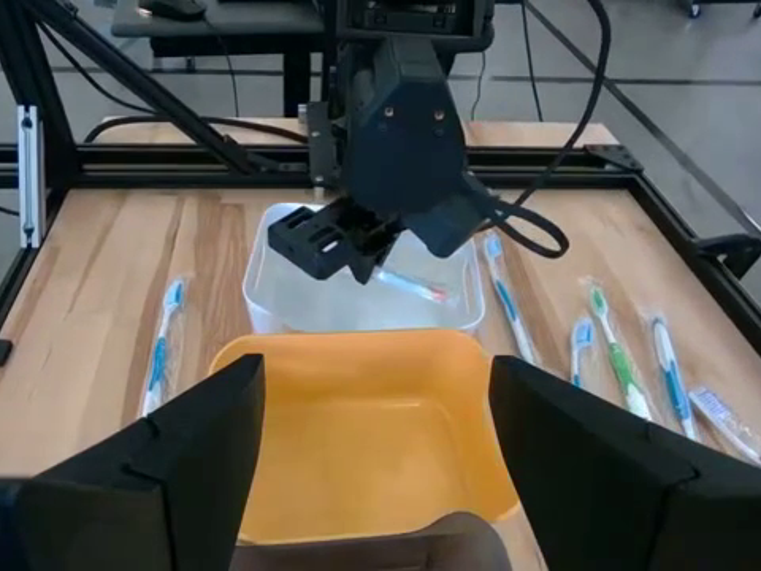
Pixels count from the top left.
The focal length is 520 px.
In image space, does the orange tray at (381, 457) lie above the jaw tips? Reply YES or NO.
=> NO.
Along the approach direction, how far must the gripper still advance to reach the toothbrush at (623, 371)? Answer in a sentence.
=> Only counting the approach direction, the toothbrush at (623, 371) is forward of the fingertip plane by 31.5 cm.
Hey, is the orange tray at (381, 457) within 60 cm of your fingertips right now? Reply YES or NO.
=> YES.
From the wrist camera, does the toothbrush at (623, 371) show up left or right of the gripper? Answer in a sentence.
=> Aligning the TCP with the toothbrush at (623, 371) requires a shift to the right.
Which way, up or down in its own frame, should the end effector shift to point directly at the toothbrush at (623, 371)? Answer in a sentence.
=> In the end effector's frame, the vertical direction toward the toothbrush at (623, 371) is down.
